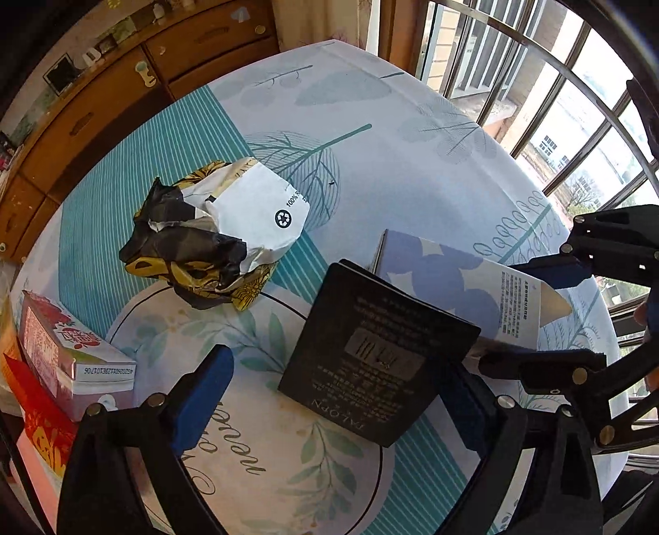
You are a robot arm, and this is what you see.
<question>Estimate the distance from the camera to the flat black printed card at (377, 358). (in m) Use a full sentence.</question>
<answer>In this image, the depth of the flat black printed card at (377, 358) is roughly 0.083 m.</answer>
<question>the depth at the blue-and-white carton at (457, 288)? (in m) Use a full sentence.</question>
<answer>The camera is separated from the blue-and-white carton at (457, 288) by 0.090 m.</answer>
<question>Estimate, in the real 3D scene, the distance from the flat black printed card at (377, 358) to the blue-and-white carton at (457, 288). (in m) Use a full sentence.</question>
<answer>In the real scene, the flat black printed card at (377, 358) and the blue-and-white carton at (457, 288) are separated by 0.042 m, point to point.</answer>
<question>distance the surface at (232, 475) and the surface at (255, 281)
(in m) Use a full sentence.</question>
<answer>The straight-line distance between the surface at (232, 475) and the surface at (255, 281) is 0.110 m.</answer>
<question>The surface at (218, 124) and the surface at (232, 475): which of them is farther from the lens? Use a full sentence.</question>
<answer>Of the surface at (218, 124) and the surface at (232, 475), the more distant from the viewpoint is the surface at (218, 124).</answer>
<question>Tell which is farther away: the surface at (432, 227) or the surface at (311, 494). Use a full sentence.</question>
<answer>Between the surface at (432, 227) and the surface at (311, 494), the greater distance from the camera belongs to the surface at (432, 227).</answer>
